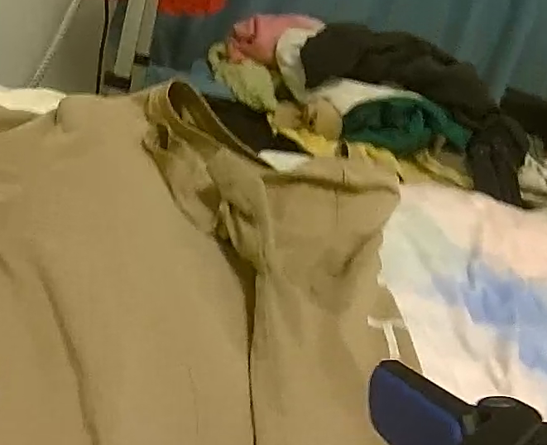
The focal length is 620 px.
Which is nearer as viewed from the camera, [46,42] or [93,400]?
[93,400]

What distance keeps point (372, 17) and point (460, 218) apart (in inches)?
43.54

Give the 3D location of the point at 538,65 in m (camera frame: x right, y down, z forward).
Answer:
(0.862, -0.488, 1.796)

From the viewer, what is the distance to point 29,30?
1.59 metres

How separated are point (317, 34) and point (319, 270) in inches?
35.99

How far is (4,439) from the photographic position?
0.920 ft

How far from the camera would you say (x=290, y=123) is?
1351mm

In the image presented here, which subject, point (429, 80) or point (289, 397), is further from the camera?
point (429, 80)

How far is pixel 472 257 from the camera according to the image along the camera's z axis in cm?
65.3

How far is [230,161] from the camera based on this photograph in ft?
1.77

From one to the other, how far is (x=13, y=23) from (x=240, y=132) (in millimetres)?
827

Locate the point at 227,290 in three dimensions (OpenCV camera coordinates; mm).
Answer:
(-33, 48, 437)

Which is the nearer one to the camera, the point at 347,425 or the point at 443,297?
the point at 347,425

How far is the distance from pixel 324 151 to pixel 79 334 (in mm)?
956

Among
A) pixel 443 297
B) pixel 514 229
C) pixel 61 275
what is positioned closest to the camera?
pixel 61 275

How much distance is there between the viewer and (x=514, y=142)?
1405mm

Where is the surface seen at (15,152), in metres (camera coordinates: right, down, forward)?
(-0.219, -0.061, 0.490)

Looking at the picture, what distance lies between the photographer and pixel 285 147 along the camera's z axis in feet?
4.10

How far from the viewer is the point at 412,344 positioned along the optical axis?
45.6 centimetres

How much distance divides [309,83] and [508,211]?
0.65 metres

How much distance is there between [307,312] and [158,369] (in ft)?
0.42

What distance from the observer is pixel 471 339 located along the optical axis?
52.5cm

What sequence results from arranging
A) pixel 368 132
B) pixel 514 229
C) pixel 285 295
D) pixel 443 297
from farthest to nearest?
pixel 368 132 > pixel 514 229 > pixel 443 297 > pixel 285 295
